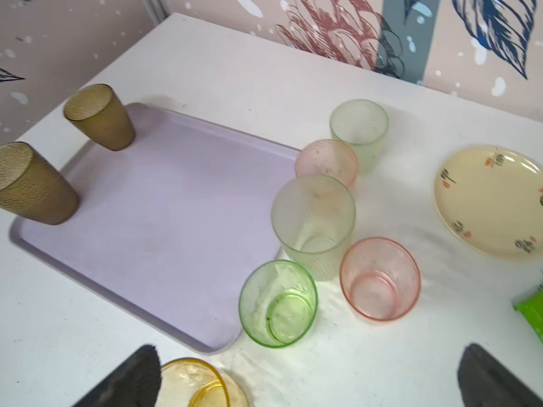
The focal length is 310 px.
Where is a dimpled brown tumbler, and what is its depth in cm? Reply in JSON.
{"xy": [33, 187], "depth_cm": 37.4}
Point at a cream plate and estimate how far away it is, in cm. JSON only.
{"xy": [499, 204], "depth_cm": 38.6}
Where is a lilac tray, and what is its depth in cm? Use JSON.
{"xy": [165, 238], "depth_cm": 40.9}
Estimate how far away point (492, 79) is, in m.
0.464
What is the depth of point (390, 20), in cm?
48.5
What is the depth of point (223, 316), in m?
0.350
